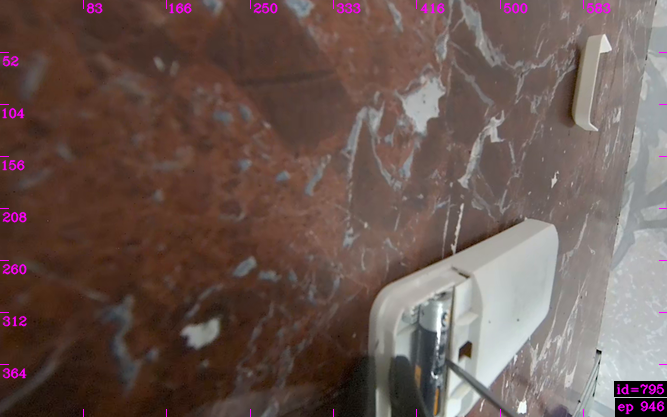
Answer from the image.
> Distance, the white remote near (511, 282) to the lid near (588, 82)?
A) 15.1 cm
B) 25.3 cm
A) 15.1 cm
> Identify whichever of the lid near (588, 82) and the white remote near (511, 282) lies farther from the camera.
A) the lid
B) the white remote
A) the lid
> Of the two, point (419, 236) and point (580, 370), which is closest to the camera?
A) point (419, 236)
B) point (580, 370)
A) point (419, 236)
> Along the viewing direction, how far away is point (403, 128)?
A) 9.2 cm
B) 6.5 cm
A) 9.2 cm
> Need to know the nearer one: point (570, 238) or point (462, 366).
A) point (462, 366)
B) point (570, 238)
A) point (462, 366)
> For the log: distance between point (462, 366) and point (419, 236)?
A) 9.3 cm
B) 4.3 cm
B) 4.3 cm
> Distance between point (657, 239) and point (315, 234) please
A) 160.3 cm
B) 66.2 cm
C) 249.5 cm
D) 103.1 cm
B) 66.2 cm
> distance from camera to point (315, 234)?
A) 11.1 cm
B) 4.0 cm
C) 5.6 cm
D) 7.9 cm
D) 7.9 cm
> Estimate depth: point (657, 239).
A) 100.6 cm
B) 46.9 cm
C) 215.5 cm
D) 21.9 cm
B) 46.9 cm
